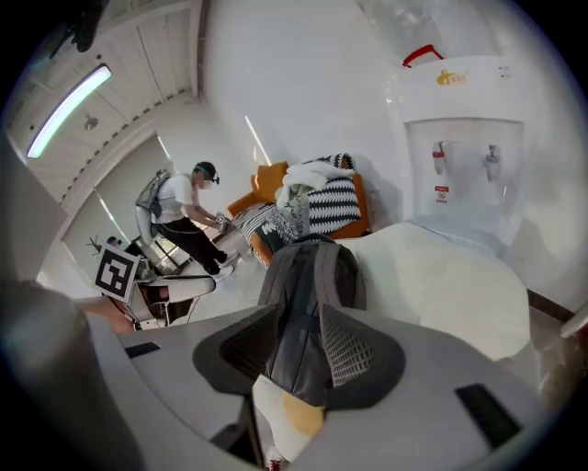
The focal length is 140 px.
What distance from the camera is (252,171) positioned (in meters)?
2.04

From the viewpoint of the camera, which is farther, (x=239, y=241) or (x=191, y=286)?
(x=239, y=241)

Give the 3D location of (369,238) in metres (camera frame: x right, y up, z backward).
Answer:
(0.197, -0.003, -0.347)

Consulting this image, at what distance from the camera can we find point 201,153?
197.6 cm

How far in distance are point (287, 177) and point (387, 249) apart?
2.141 ft

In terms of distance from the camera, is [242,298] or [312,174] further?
[242,298]

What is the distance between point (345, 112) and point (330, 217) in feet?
1.73

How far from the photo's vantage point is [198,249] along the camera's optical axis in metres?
1.31

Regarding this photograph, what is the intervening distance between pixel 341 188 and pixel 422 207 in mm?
377

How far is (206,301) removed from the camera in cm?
118.4

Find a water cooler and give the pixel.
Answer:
[463,148]

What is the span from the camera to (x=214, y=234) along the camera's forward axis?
254.7cm

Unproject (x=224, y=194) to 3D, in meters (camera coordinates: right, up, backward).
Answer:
(-1.366, 0.818, -2.394)

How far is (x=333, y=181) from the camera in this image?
60.5cm

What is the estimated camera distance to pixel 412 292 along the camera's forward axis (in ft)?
0.68

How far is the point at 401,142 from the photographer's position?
0.23 meters

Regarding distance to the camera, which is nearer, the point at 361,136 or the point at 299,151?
the point at 361,136

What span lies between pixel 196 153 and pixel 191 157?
117mm
